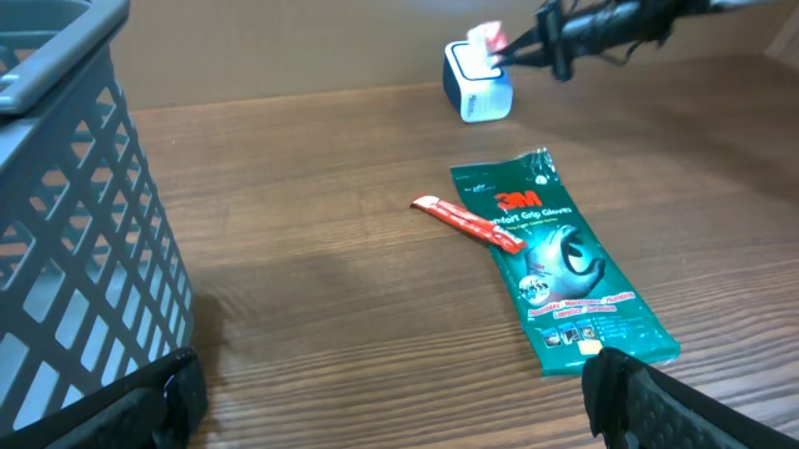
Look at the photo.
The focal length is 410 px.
In the left-right direction, how far is the mint-green packet from the fingers? [centimetres] Tell me briefly.
Around 17.5 cm right.
if the hand moves 50 cm straight ahead, does it still fall short of the mint-green packet
nope
